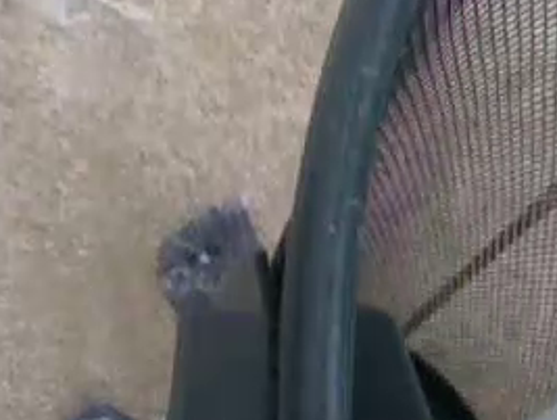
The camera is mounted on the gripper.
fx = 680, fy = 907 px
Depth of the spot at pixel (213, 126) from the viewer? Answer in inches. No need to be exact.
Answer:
Around 16 in.
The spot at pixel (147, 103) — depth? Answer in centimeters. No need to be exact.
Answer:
Somewhere near 39 cm.
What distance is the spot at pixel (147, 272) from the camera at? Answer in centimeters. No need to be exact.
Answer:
About 36 cm from the camera.
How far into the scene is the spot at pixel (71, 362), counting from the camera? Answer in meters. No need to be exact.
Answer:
The depth is 0.33 m.
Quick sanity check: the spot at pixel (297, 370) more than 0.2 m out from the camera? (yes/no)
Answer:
no
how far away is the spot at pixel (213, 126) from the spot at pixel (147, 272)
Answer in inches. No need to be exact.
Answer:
About 3 in.
